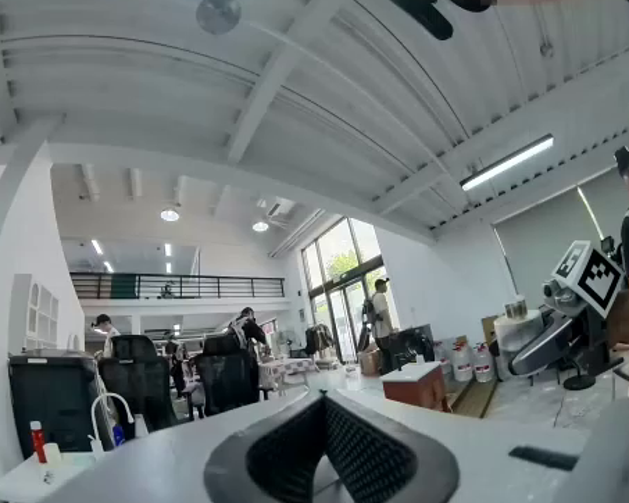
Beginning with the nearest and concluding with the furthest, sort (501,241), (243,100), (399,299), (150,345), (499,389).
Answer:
(150,345)
(243,100)
(499,389)
(501,241)
(399,299)

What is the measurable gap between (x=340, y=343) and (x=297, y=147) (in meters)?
5.737

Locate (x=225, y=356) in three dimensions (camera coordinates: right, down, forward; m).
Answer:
(-0.866, 0.984, 1.761)

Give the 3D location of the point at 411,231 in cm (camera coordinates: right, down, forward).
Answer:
(160.6, -36.8, 333.7)

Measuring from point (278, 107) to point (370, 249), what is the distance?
4.719 meters

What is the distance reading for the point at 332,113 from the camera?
5.278 ft

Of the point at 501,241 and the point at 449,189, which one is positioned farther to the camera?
the point at 501,241

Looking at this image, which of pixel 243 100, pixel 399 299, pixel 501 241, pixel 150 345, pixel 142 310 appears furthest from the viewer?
pixel 142 310

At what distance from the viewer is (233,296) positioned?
23.080 ft

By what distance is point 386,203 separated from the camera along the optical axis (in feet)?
8.897

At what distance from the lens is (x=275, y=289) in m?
8.020

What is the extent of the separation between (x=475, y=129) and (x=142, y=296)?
8475mm

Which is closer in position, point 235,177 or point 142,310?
point 235,177

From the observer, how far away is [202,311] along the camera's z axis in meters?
6.139

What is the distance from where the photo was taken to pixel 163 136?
1.362 meters

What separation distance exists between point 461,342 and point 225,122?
4.349m

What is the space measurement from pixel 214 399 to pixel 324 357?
5.329 metres

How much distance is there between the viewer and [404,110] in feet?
5.303

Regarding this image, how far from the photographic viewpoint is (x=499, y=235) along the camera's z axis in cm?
318.9

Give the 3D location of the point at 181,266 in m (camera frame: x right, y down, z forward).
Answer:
(-5.398, 0.444, 7.722)

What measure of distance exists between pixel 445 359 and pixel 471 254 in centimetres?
199.3

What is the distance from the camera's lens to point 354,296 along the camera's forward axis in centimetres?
595.4

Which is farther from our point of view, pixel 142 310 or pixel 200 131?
pixel 142 310
